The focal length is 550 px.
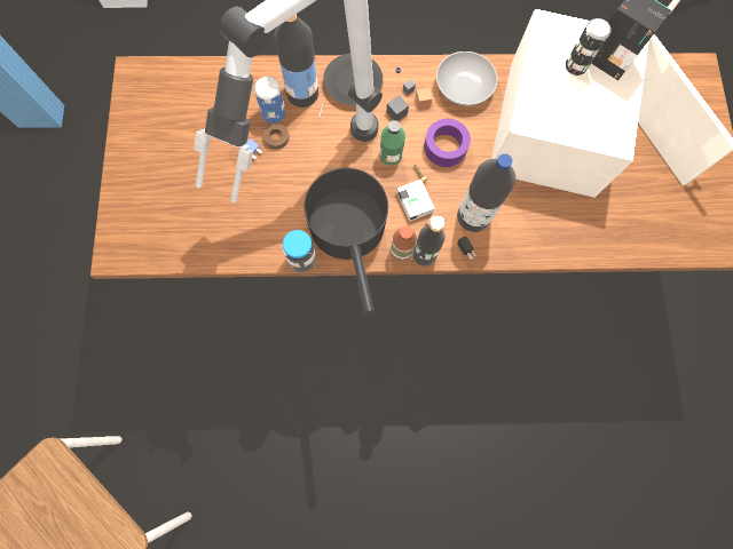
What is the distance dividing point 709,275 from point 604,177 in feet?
4.02

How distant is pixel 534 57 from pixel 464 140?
25.1 cm

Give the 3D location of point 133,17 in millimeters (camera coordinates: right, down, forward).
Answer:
(-1058, -1168, 2511)

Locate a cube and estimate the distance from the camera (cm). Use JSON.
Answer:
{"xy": [397, 108], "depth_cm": 146.0}

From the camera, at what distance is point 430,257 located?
1.32 meters

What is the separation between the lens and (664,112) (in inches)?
55.13

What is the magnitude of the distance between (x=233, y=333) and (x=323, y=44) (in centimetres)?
135.5

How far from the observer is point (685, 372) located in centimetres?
212.9

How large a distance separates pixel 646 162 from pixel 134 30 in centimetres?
221.3

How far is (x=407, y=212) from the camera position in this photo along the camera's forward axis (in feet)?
4.62

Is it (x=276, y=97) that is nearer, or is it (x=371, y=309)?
(x=371, y=309)

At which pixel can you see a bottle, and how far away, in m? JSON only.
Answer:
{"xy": [430, 243], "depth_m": 1.239}

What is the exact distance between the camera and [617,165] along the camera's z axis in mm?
1277

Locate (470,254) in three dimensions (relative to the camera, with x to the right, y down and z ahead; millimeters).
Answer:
(259, -50, 1383)

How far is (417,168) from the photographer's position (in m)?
1.45

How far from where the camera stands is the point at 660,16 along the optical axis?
3.771 ft

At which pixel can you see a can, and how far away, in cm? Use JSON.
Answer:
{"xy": [588, 46], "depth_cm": 120.4}

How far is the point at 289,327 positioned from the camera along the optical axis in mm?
2149

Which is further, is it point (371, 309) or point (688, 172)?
point (688, 172)

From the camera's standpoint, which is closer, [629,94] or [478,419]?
[629,94]
